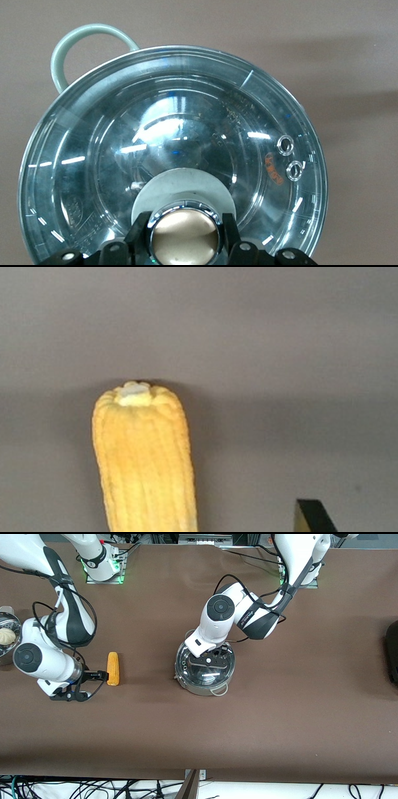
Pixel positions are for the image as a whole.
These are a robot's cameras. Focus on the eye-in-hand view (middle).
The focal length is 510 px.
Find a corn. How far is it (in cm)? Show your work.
Pixel: (149, 510)
Edges: (106, 516), (196, 504)
Span in pixels = sqrt((196 - 106)**2 + (516 - 504)**2) = 91 px
Physical span ~ 4.9 cm
Depth = focal length * physical span / span in pixels = 510 * 4.9 / 91 = 27.5 cm
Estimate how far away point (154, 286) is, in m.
0.279
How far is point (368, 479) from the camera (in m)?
0.305
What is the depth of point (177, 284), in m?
0.278
